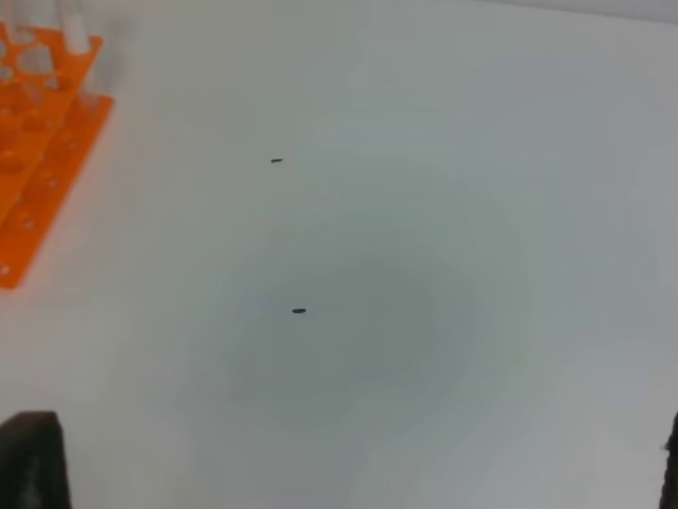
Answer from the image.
Which is at less depth: the table at pixel (449, 311) or pixel (309, 133)?
Answer:
table at pixel (449, 311)
What depth does the camera see pixel (29, 275) at (centimeters)?
Answer:
47.8
Compared with pixel (208, 384), is pixel (634, 188) farther from the camera? Return a boolean.
Answer:
True
For this image, determine the depth of pixel (76, 20). (Unit: centimeters)
Answer:
49.5
what is distance of pixel (72, 98) to the camera
(Unit: centimeters)
Answer:
49.7
Please determine how far apart pixel (72, 98) and the table at pixel (449, 311) are. (Unit: centimeters)
Answer:
25.3
